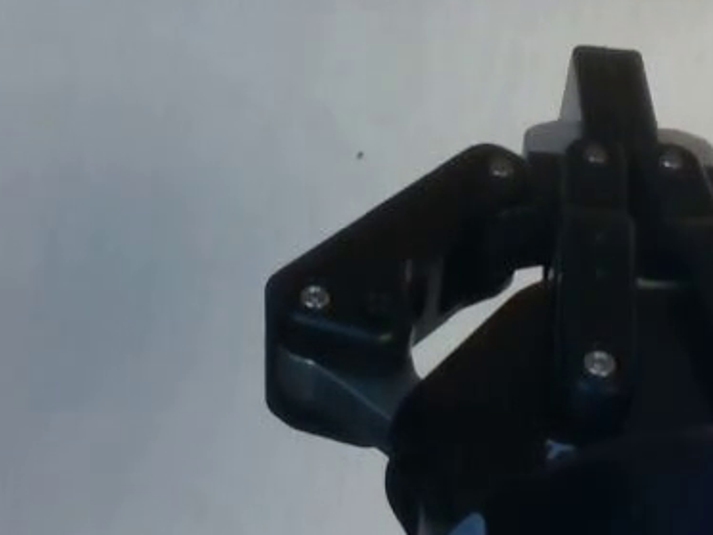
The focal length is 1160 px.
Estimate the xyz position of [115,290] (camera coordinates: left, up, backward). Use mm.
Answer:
(99, -10, -491)

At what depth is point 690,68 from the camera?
0.432m

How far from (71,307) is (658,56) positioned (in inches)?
10.17

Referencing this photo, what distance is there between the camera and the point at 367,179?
46.1cm

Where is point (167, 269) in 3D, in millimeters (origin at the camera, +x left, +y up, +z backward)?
(77, -1, -485)

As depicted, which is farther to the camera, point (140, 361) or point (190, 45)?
point (140, 361)

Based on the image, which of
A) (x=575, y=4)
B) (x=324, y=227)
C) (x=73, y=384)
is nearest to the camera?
(x=575, y=4)

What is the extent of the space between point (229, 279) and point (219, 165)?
0.049m

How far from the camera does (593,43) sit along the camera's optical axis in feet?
1.416

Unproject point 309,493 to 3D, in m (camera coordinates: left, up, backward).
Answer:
(0.021, -0.102, -0.527)

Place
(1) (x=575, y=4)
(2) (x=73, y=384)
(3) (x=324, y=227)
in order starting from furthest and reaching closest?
(2) (x=73, y=384), (3) (x=324, y=227), (1) (x=575, y=4)

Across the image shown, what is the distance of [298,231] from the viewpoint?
473 millimetres

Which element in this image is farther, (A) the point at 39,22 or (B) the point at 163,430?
(B) the point at 163,430

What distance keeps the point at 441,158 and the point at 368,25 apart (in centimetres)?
5.8

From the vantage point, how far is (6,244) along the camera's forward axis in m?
0.486

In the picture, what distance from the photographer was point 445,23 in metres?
0.434

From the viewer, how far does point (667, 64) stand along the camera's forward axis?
43.2cm

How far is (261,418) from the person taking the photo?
512 mm

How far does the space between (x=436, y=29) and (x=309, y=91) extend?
54 millimetres

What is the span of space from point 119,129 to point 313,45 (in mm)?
84

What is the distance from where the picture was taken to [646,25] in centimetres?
42.8

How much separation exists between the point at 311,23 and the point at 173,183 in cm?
8.6

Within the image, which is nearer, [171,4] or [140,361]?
[171,4]
